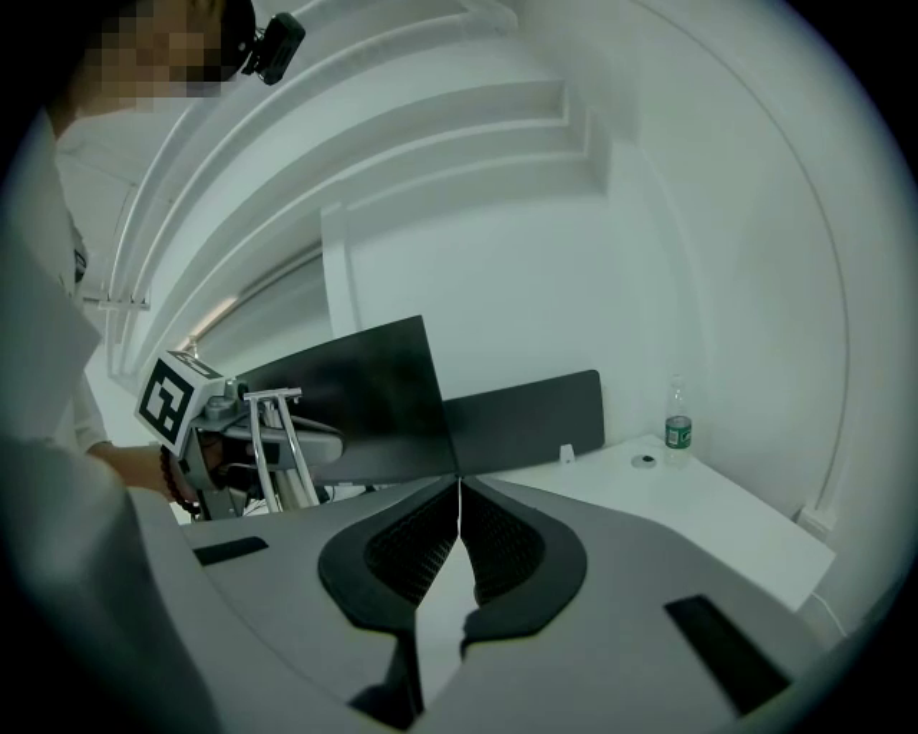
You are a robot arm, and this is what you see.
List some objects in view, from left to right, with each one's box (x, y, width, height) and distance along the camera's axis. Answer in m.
- black computer monitor: [240, 317, 216, 169], 0.434 m
- dark gray desk divider: [445, 370, 160, 106], 0.559 m

